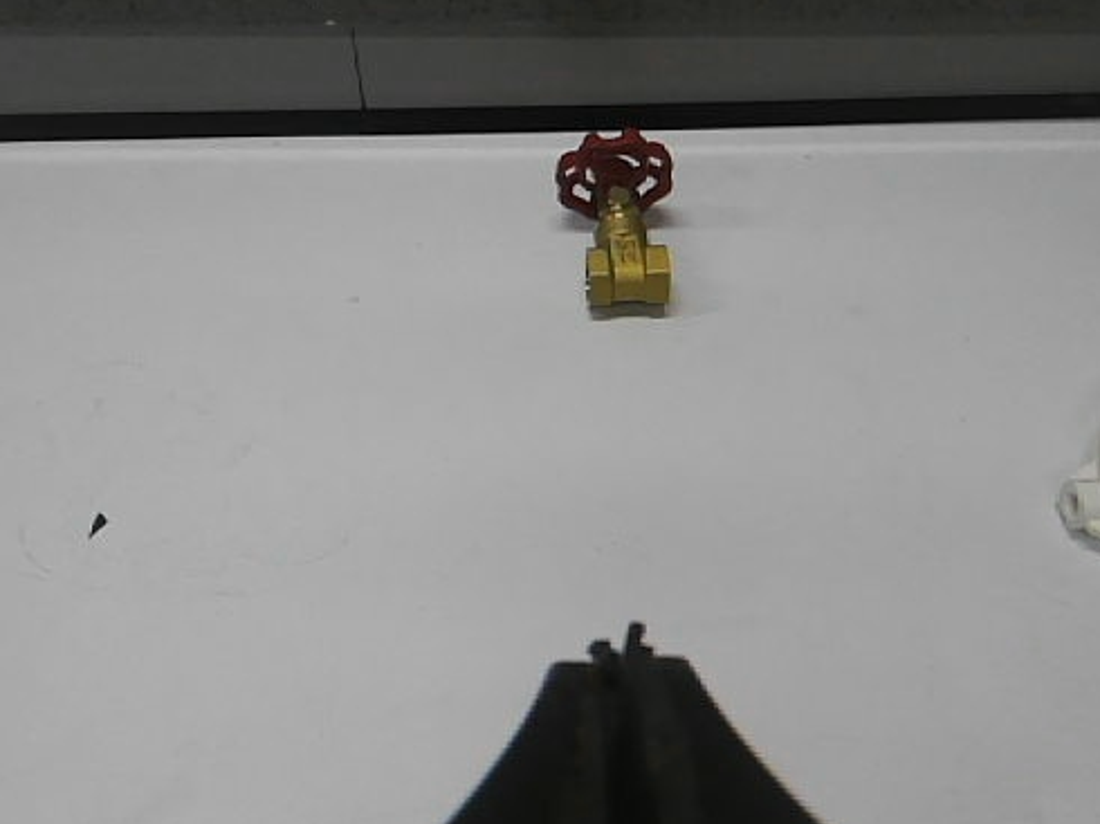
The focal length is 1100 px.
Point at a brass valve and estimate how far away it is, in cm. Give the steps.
Position in the image: (613, 180)
Endpoints: (613, 138), (613, 304)
Size in the image = 304 - 138 = 166 px
Real size: about 7.3 cm
Depth = focal length * real size / size in the image = 1100 * 7.3 / 166 = 48.4 cm
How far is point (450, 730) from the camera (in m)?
0.346
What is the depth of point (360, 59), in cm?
52.1
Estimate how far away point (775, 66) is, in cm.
54.3
